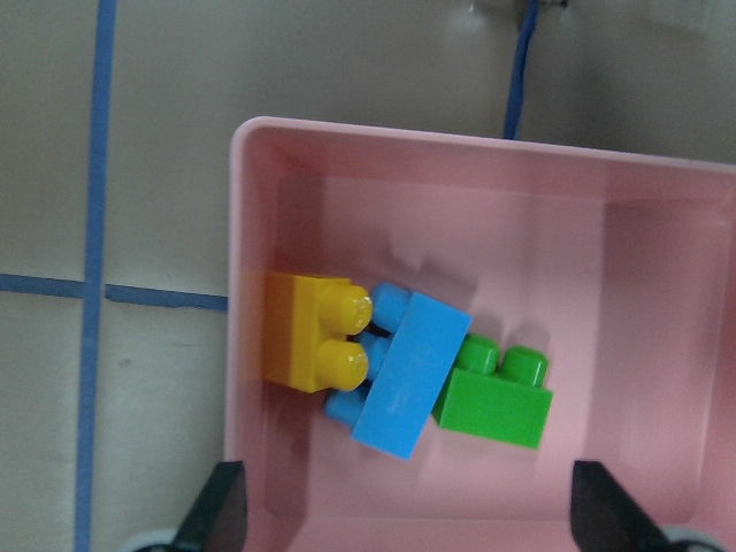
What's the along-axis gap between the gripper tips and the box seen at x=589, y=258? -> 0.195m more.
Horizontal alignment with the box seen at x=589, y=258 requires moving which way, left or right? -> Pretty sure it's right.
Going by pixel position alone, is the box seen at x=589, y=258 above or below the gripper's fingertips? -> The box seen at x=589, y=258 appears above the gripper's fingertips in the picture.
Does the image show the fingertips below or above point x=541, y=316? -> The fingertips appear below point x=541, y=316 in the image.
